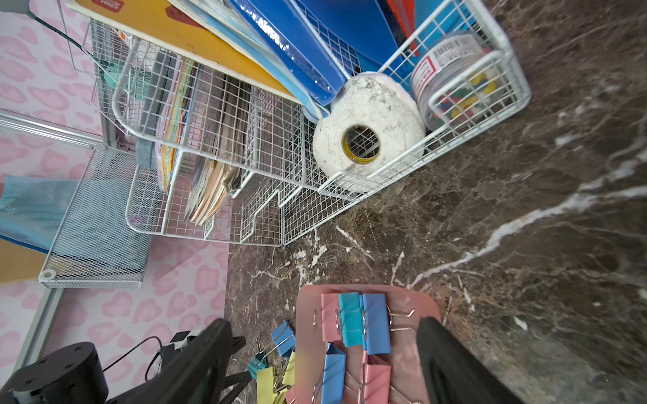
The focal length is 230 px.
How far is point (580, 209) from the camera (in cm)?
14.2
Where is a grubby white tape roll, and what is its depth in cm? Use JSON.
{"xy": [374, 125], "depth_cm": 21.6}
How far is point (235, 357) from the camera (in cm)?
57.1
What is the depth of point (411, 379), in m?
0.207
